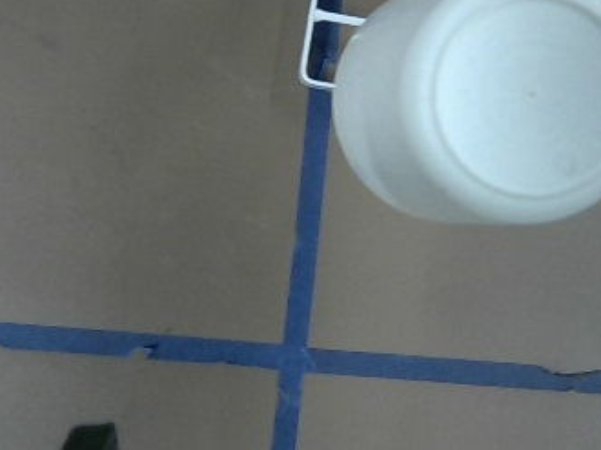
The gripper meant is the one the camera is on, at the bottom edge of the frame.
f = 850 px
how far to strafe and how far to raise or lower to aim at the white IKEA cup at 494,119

right by 2.8 cm / up by 5.8 cm

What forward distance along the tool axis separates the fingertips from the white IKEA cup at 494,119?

approximately 3.0 cm

